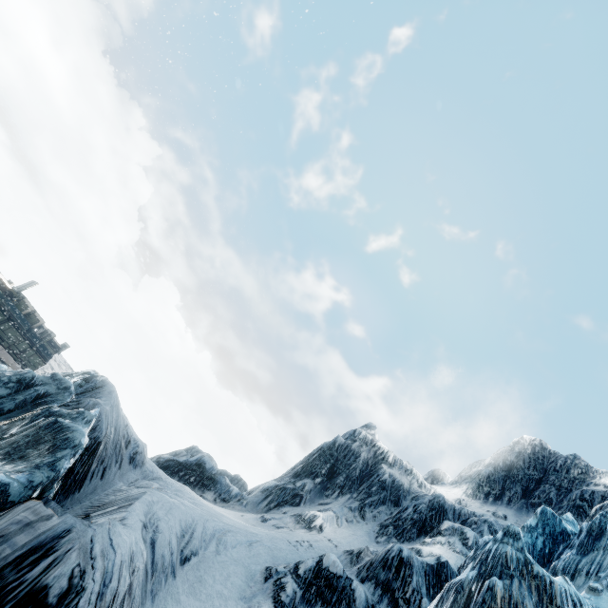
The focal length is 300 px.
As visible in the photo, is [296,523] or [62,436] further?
[296,523]

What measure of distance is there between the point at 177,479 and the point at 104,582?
611 inches

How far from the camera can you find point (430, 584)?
11.1 m

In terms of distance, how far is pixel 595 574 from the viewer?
9.27 m

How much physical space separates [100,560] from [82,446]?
2.74 meters

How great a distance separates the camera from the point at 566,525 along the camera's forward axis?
1209 centimetres

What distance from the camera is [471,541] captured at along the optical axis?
14.7m

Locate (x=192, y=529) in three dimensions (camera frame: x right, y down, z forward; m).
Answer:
(-3.39, 6.86, 9.24)

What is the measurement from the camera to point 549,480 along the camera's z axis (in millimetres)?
23562

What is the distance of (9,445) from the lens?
236 inches

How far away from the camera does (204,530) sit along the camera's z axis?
9984mm

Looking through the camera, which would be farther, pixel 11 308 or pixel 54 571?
pixel 11 308

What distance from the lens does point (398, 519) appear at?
17.4 meters

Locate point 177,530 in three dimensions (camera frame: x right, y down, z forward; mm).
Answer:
(-3487, 6230, 8359)

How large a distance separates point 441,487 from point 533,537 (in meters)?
14.6

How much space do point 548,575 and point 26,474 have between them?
40.4 ft

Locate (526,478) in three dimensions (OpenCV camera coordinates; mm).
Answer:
(17805, 13933, 24297)

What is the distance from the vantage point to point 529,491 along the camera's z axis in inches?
907

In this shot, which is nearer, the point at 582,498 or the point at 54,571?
the point at 54,571

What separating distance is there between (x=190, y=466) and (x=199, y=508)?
7.84 m

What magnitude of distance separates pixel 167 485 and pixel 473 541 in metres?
14.5

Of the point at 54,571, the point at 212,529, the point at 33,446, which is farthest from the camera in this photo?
the point at 212,529

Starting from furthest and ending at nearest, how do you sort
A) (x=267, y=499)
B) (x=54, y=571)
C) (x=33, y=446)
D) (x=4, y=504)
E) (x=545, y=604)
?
(x=267, y=499) → (x=545, y=604) → (x=33, y=446) → (x=4, y=504) → (x=54, y=571)
